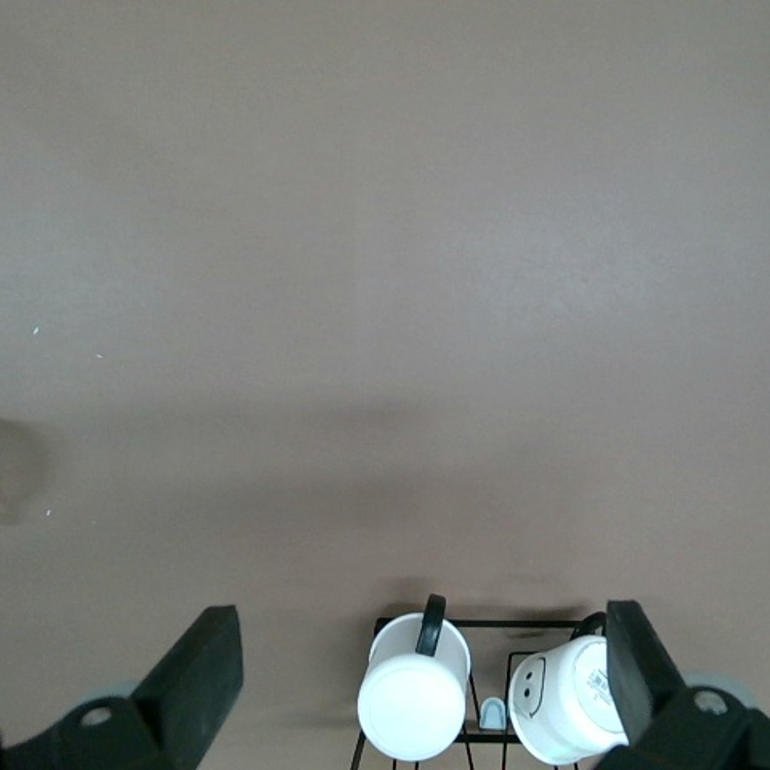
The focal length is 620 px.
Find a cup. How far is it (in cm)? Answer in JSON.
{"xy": [417, 674], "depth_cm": 49.2}
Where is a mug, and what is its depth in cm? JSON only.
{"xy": [563, 713], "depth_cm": 48.5}
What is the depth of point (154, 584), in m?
0.637
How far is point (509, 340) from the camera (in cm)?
60.8
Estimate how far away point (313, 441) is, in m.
0.620
